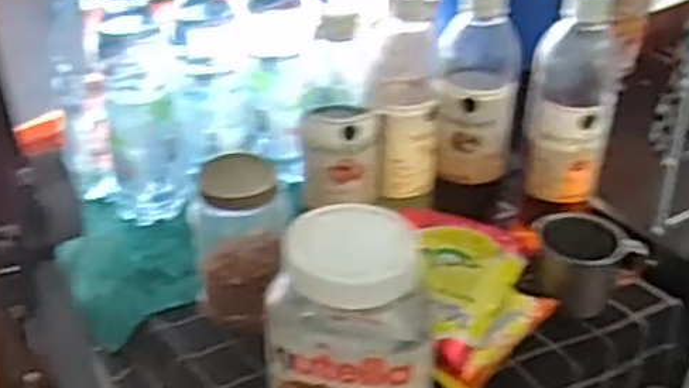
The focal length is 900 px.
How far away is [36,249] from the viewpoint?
52.6 centimetres

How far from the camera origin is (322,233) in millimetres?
566

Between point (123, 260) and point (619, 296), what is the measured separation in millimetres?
425

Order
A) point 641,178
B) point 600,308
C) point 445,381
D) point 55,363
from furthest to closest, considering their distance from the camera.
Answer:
1. point 641,178
2. point 600,308
3. point 445,381
4. point 55,363

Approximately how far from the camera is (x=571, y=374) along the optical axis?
27.50 inches

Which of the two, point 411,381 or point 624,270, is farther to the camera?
point 624,270

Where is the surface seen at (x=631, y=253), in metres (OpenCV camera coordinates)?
(0.228, 0.047, 0.730)

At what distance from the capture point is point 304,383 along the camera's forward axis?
1.978ft

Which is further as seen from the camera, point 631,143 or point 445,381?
point 631,143

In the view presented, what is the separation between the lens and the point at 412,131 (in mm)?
744

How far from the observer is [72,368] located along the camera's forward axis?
23.14 inches

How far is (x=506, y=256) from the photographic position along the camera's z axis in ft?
2.407

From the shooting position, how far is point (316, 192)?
73.5 centimetres

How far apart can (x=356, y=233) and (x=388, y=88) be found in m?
0.224

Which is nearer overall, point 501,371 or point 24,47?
point 501,371

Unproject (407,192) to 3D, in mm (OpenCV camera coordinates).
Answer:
(54, -1, 784)

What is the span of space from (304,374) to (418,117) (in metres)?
0.248

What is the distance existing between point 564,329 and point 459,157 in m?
0.165

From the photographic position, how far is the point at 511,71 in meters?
0.758

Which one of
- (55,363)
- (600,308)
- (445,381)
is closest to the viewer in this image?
(55,363)

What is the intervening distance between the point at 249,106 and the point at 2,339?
352 mm

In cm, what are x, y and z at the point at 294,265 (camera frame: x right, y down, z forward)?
(-3.1, 4.5, 56.1)

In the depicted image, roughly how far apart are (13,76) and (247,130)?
8.54 inches
